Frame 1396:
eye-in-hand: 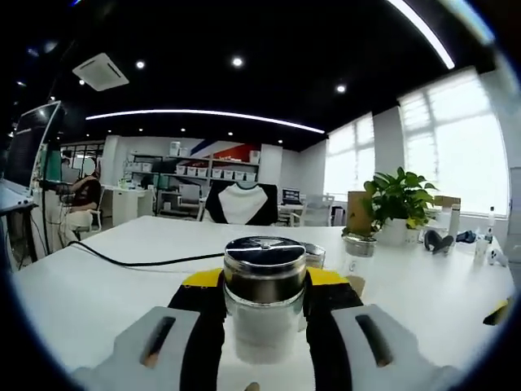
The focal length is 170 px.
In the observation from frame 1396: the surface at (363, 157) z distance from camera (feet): 9.3
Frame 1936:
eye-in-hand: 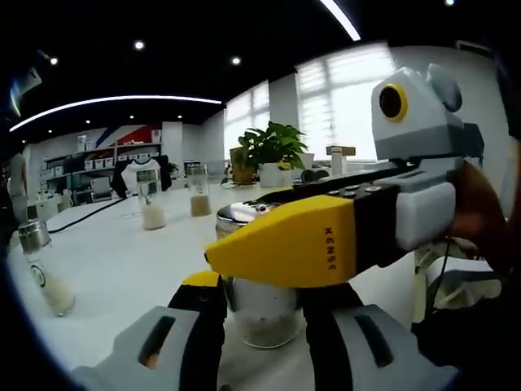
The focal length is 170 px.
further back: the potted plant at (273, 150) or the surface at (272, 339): potted plant at (273, 150)
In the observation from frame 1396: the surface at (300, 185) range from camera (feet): 18.1
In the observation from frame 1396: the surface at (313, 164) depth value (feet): 15.7
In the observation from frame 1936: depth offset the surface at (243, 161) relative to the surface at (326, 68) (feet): -3.7
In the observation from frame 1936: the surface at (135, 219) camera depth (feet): 1.2
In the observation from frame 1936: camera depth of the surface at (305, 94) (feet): 7.9
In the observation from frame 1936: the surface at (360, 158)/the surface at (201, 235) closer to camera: surface at (201, 235)
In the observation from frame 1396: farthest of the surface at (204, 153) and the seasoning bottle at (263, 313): surface at (204, 153)
